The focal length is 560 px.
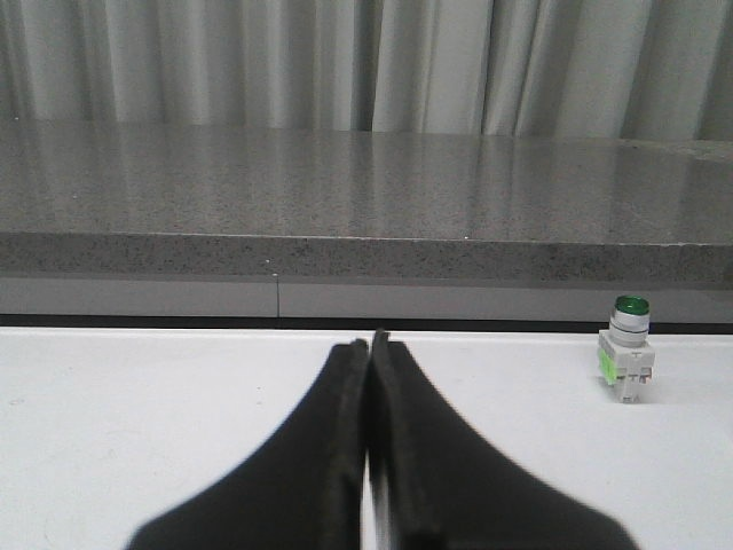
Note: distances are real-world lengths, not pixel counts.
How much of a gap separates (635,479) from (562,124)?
2.948 feet

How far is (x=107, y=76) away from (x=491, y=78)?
719 mm

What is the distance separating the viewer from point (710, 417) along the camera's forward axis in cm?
43.5

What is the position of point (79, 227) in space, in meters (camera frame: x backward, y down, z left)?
(-0.515, -0.020, 0.262)

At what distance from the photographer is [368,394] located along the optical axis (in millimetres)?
107

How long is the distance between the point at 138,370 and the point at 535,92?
0.872 metres

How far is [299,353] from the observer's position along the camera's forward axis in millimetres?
510

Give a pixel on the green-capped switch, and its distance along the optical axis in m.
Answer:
(627, 364), 0.440 m

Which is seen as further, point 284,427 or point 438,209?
point 438,209

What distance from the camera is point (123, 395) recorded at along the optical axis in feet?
1.453

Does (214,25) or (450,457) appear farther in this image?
(214,25)

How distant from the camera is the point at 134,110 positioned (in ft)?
3.512

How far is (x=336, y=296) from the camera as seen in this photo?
54.2cm

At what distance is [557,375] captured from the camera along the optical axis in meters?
0.487

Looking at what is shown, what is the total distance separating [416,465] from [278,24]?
104.0 centimetres

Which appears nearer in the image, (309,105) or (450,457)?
(450,457)

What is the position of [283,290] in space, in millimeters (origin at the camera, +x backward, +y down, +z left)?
(-537, 39, 81)

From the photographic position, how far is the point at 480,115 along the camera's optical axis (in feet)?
3.521
